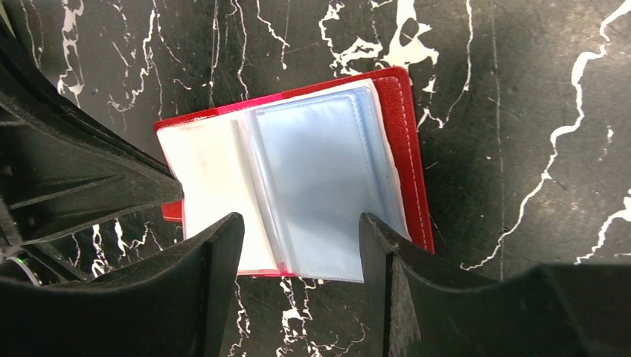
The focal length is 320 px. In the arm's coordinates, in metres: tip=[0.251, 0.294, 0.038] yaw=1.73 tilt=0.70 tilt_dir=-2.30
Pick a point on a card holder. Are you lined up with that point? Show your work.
Card holder: pixel (314, 149)
Spot straight below the gripper: (315, 207)
Offset right in the picture ≈ 0.001 m
Offset up in the picture ≈ 0.030 m
Picture right, in the arm's axes = (cos(yaw), sin(yaw)) = (cos(1.73), sin(1.73)) = (-0.159, 0.987)
Picture up, in the arm's axes = (-sin(yaw), cos(yaw)) = (-0.987, -0.159)
Move = offset right × picture right + offset up × picture up = 0.001 × (-0.159, 0.987) + 0.030 × (-0.987, -0.159) = (-0.030, -0.004) m
Goal = tip + move = (0.251, 0.294) + (-0.030, -0.004) = (0.221, 0.290) m
Length of the move = √((-0.030)² + (-0.004)²) = 0.030 m
Lined up (within 0.02 m)? 0.030 ≥ 0.02, so no
